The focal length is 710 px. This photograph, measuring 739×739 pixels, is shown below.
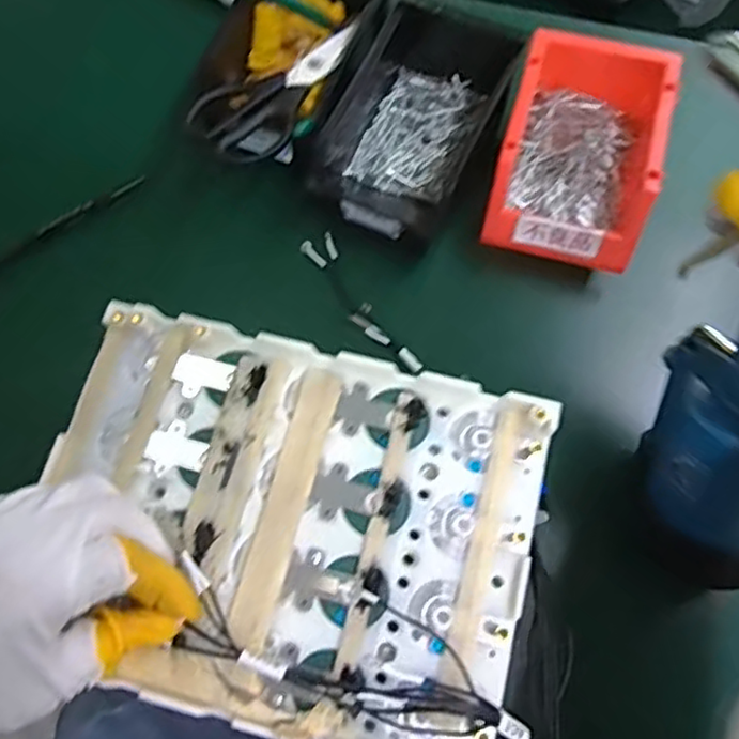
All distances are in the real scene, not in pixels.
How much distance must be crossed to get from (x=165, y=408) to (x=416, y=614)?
16.1 centimetres

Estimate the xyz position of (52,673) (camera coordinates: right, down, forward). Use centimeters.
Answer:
(-12.3, 11.8, 27.0)

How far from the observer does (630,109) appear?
560 millimetres

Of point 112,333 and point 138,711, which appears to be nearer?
point 112,333

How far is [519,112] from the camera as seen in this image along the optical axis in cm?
51.1

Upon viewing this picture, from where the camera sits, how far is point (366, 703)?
0.997ft

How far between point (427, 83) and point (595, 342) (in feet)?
0.847

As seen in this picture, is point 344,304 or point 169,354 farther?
point 344,304

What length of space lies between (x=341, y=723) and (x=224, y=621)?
68 millimetres

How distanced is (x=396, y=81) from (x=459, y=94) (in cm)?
5.4

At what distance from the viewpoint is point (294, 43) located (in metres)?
0.614

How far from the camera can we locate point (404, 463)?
34.6cm

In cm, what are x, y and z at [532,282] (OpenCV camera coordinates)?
(12.6, -6.7, 55.3)

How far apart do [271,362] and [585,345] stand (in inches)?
10.80

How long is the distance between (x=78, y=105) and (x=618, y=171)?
48.1 cm

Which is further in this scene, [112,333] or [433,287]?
[433,287]

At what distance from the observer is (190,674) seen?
312 mm

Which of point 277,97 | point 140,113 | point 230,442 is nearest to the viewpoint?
point 230,442

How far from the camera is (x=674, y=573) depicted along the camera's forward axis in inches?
19.01

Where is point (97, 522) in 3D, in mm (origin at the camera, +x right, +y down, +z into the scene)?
(-111, 62, 285)

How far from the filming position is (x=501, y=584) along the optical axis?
328 mm

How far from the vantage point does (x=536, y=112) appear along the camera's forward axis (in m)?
0.550

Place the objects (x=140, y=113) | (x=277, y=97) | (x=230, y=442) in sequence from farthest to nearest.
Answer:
1. (x=140, y=113)
2. (x=277, y=97)
3. (x=230, y=442)
